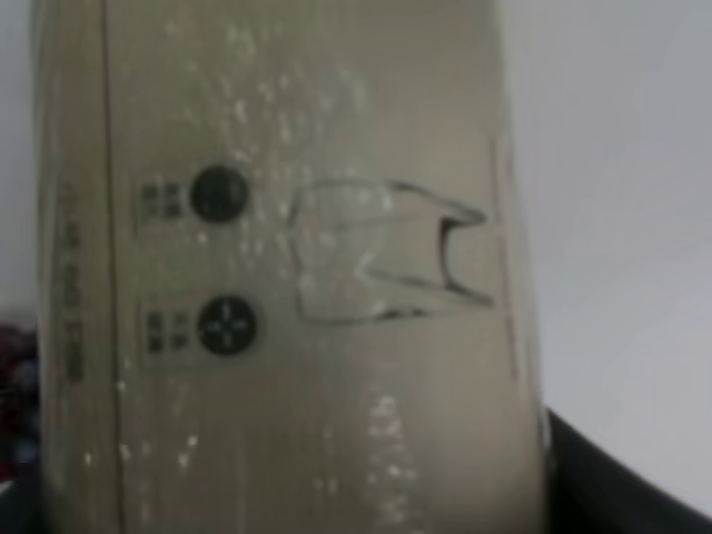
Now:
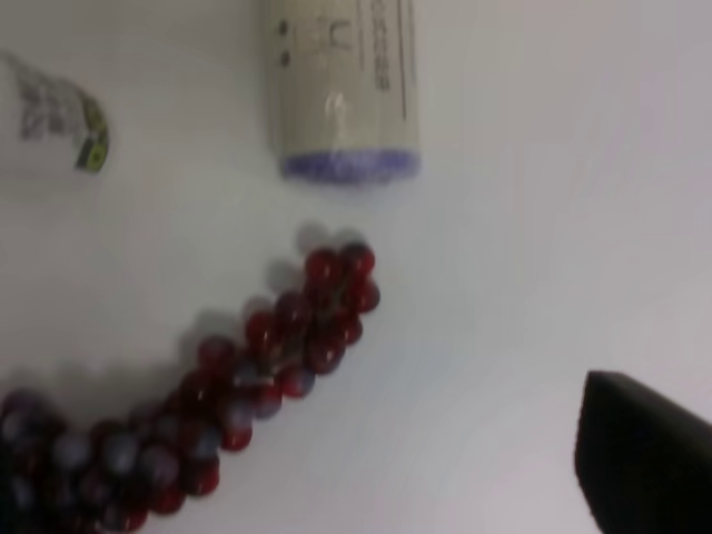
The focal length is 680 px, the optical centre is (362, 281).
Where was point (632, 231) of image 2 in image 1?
[649, 188]
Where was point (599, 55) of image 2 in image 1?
[619, 44]
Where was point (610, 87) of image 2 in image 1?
[628, 70]
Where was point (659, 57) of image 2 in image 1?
[668, 48]
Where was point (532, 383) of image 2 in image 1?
[562, 315]
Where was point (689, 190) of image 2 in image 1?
[696, 156]
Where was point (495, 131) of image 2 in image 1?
[533, 101]
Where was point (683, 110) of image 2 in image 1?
[690, 91]
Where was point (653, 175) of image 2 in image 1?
[666, 142]
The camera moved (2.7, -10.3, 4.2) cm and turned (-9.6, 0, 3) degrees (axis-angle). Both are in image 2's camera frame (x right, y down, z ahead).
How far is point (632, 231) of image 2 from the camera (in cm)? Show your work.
Match in image 1: (649, 188)
Lens distortion: small
With the camera's turn undone = (649, 188) rotated by (9.6, 0, -3) degrees = (652, 52)
Parallax in y = 52 - 231 = -179 px
Pixels from centre = 52 - 281 = -229 px
Depth = (focal length * move down - pixels from centre * move ahead) / parallax = (680 * (-10.3) - (-229) * 4.2) / (-179) = (-7004 - (-961.8)) / (-179) = -6042.2 / (-179) = 33.8 cm
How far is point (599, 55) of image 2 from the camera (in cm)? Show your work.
Match in image 1: (619, 44)
Lens distortion: small
With the camera's turn undone = (619, 44) rotated by (9.6, 0, -3) degrees = (623, -108)
Parallax in y = -108 - 55 = -163 px
Pixels from centre = -108 - 281 = -389 px
Depth = (focal length * move down - pixels from centre * move ahead) / parallax = (680 * (-10.3) - (-389) * 4.2) / (-163) = (-7004 - (-1633.8)) / (-163) = -5370.2 / (-163) = 32.9 cm
